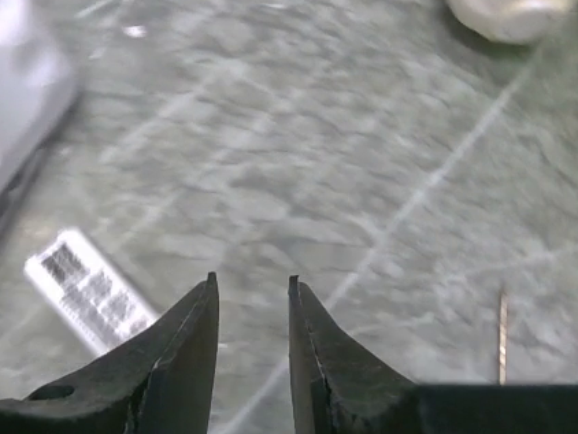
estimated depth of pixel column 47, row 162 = 0.202 meters
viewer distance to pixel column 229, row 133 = 0.230 meters
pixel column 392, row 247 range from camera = 0.242 meters
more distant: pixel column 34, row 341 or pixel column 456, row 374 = Pixel column 456, row 374
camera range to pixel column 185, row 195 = 0.216 meters
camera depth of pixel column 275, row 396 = 0.208 meters
